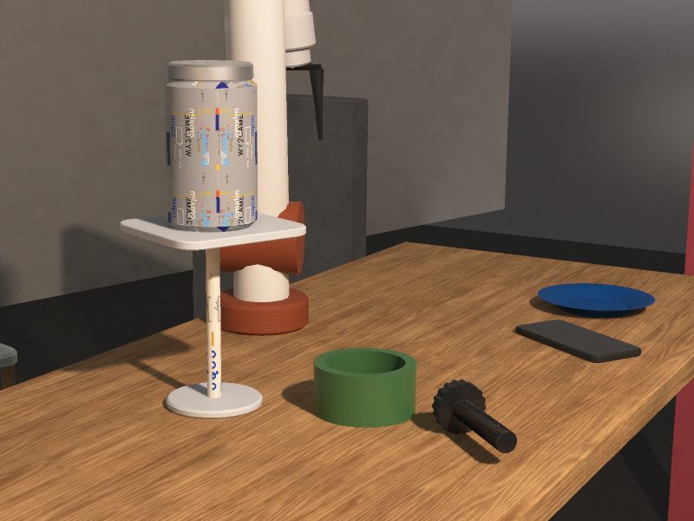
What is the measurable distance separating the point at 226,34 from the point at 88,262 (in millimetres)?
3788

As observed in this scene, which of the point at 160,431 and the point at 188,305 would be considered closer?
the point at 160,431

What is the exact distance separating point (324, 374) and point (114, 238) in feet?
13.364

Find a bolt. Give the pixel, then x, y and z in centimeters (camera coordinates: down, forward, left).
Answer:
(469,415), at (13.5, 113.0, -10.7)

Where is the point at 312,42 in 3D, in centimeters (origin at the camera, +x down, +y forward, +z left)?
(-30.8, 182.4, 4.8)

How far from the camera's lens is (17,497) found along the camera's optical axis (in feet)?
3.324

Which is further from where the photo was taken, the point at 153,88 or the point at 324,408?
the point at 153,88

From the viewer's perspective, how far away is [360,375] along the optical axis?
117.8 centimetres

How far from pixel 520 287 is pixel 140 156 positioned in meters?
3.641

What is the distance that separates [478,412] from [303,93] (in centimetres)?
476.8

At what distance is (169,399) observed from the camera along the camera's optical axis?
4.035 feet

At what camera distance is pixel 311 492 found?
1.031 metres

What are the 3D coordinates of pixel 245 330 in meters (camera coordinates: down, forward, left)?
(0.080, 1.483, 0.116)

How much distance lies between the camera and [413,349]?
143.8 centimetres

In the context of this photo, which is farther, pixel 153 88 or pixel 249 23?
pixel 153 88

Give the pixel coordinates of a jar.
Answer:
[211, 145]

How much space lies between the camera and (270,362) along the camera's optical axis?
4.535ft

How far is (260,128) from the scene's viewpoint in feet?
4.691

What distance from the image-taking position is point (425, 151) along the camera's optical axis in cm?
649.5
